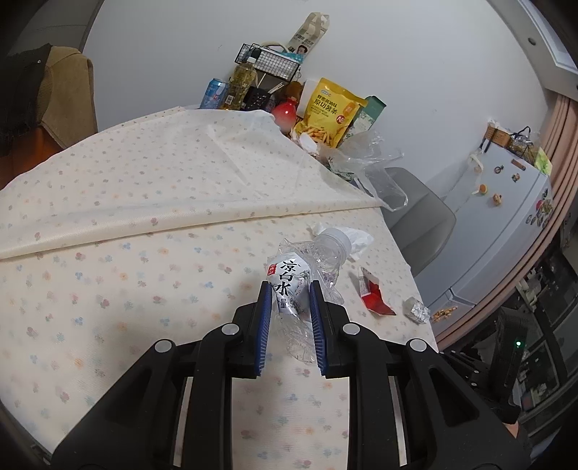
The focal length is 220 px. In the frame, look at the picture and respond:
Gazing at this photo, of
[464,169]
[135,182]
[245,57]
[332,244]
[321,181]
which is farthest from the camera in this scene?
[464,169]

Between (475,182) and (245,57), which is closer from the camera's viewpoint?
(245,57)

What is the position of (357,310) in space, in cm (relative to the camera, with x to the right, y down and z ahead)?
(8.8, 10.1, 26.2)

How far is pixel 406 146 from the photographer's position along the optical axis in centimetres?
102.7

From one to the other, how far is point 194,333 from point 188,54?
3.956ft

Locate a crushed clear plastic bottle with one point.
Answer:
(300, 274)

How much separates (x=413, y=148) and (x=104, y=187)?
1299 millimetres

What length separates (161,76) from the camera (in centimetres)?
80.3

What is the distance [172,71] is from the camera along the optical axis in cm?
79.4

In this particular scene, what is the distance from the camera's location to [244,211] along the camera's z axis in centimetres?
27.2

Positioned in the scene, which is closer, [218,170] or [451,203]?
[218,170]

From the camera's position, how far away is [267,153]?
0.513 metres

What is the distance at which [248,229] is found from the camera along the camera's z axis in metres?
0.278

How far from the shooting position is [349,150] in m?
0.549

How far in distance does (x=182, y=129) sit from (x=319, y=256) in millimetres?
430

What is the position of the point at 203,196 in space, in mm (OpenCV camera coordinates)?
(-113, -46, 277)

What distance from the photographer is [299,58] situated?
2.357 ft

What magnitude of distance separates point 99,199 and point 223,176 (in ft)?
0.652
